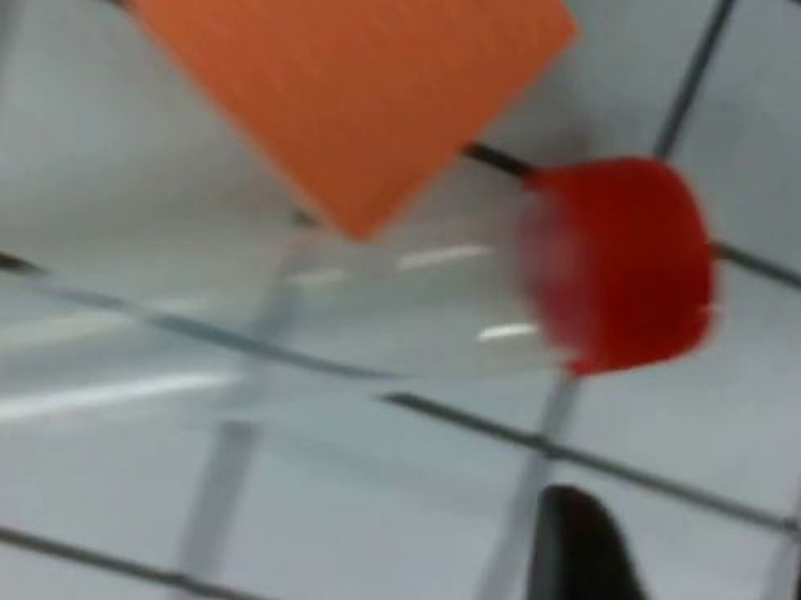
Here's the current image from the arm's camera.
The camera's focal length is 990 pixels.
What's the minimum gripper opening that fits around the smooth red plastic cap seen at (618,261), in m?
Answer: 0.029 meters.
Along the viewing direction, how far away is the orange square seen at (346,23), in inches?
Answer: 5.3 inches.
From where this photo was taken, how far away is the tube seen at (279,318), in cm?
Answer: 15.9 centimeters.
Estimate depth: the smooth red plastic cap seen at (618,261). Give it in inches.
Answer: 5.9 inches.
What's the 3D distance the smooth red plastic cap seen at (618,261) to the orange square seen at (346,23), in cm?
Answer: 5.5 centimeters.
